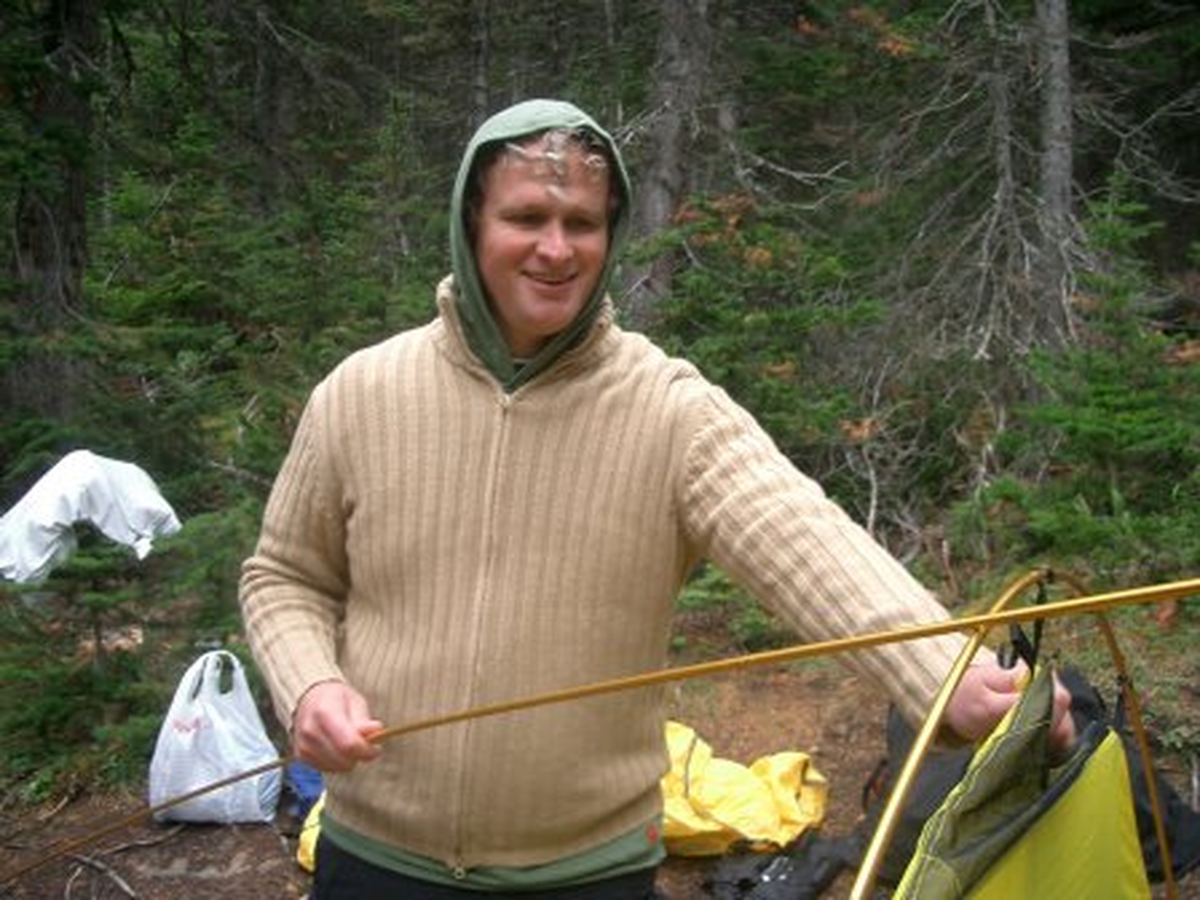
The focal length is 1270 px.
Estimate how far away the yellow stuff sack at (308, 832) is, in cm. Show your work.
Endpoints: (321, 792), (308, 873)
True size ≈ 29.3 cm
Size in pixels = √((321 − 308)² + (873 − 792)²) = 82 px
Distance from the camera = focal length × true size ÷ size in pixels = 1270 × 29.3 ÷ 82 = 453.8 cm
